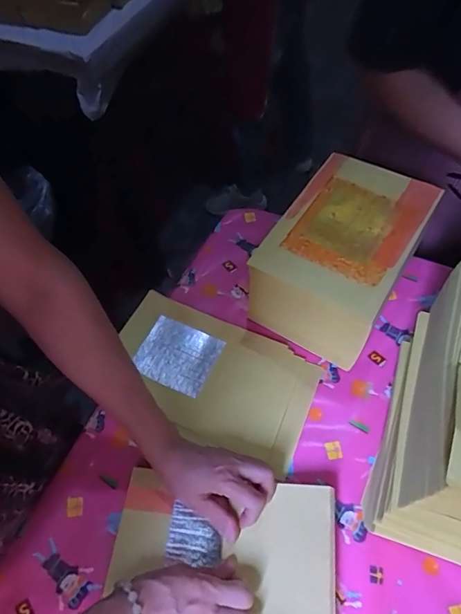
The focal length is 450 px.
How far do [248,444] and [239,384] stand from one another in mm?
79

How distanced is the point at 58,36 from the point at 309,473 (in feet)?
3.459

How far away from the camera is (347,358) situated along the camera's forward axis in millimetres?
584

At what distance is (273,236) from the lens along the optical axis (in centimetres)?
56.6

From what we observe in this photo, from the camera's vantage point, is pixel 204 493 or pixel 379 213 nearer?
pixel 204 493

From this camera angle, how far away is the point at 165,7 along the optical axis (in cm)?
154.2

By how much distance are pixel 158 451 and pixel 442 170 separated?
567mm

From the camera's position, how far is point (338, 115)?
1.569 metres

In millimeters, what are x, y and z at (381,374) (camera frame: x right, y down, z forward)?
(200, 89, 601)

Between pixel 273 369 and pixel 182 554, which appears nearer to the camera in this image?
pixel 182 554

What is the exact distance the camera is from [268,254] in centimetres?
55.4

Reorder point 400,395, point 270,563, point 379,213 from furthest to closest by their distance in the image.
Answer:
point 379,213 → point 400,395 → point 270,563

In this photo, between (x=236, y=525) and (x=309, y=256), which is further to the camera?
(x=309, y=256)

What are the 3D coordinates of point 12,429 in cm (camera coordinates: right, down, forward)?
(-23.0, 13.0, 48.0)

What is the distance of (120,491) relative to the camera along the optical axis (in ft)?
1.782

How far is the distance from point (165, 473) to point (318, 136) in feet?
4.831

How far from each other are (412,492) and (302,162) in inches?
62.35

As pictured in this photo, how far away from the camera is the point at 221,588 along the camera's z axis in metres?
0.437

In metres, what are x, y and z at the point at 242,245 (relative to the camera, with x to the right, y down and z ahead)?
(0.019, -0.100, 0.732)

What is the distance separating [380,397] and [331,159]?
328mm

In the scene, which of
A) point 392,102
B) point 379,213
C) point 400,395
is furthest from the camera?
point 392,102

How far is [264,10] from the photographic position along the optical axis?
1356 millimetres

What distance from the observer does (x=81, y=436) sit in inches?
22.81
